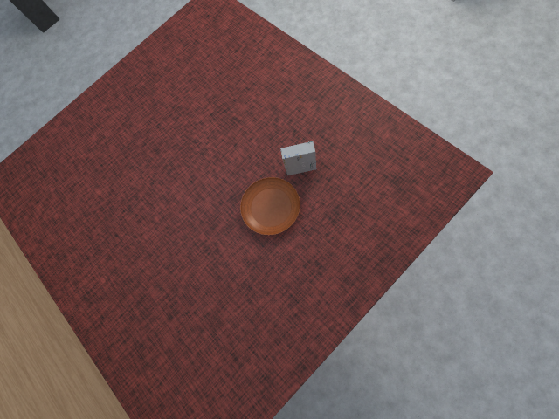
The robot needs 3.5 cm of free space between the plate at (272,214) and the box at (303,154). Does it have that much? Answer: nope
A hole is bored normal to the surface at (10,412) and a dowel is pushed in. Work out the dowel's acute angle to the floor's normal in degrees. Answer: approximately 90 degrees
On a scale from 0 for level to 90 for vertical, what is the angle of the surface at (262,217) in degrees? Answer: approximately 0 degrees
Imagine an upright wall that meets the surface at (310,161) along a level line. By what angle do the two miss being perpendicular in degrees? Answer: approximately 90 degrees
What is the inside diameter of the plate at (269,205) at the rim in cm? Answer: approximately 17.1 cm
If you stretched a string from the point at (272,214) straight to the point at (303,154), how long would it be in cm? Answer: approximately 19.5 cm
